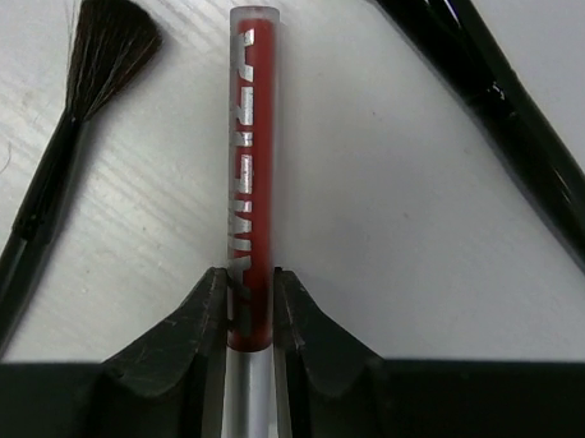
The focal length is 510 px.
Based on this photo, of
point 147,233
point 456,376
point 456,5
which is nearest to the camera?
point 456,376

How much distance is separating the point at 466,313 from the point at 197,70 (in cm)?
11.0

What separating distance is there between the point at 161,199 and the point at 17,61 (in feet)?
0.183

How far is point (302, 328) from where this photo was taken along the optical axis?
0.095m

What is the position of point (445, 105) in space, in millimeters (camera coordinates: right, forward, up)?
(43, 145, 32)

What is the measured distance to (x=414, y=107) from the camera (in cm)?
14.4

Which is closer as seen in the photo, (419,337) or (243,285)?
(243,285)

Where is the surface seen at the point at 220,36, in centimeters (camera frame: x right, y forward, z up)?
(-2.0, 13.5, 5.0)

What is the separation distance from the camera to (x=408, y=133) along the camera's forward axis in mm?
146

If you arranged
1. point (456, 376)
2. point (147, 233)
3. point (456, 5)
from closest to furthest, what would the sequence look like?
point (456, 376), point (456, 5), point (147, 233)

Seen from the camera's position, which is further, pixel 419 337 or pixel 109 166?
pixel 419 337

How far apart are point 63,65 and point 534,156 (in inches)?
5.21

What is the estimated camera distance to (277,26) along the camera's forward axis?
0.435ft

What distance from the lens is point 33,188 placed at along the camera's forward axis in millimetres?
135

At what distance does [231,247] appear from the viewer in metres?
0.140

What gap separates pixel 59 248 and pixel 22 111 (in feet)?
0.137

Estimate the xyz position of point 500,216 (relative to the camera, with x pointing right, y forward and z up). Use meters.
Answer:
(0.061, 0.155, 0.001)

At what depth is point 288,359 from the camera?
0.083m

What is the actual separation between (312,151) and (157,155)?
45 mm

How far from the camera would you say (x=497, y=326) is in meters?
0.164

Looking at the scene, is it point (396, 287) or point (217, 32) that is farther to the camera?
point (396, 287)

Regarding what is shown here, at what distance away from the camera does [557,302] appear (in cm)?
16.4
